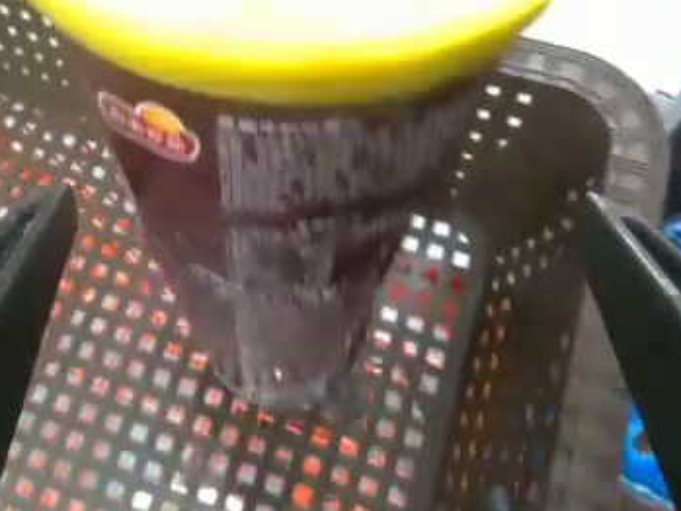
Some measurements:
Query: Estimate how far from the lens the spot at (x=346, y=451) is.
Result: About 238 millimeters
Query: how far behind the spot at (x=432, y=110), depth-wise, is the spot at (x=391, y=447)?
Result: About 175 millimeters
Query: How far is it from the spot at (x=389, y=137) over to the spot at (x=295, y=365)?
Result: About 92 millimeters
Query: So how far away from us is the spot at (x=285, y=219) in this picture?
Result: About 78 millimeters
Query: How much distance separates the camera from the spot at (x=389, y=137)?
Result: About 66 millimeters
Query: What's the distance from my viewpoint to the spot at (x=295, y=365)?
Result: About 148 millimeters
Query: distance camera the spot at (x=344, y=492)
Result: About 232 millimeters
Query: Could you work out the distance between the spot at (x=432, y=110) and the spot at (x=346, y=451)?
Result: About 193 millimeters
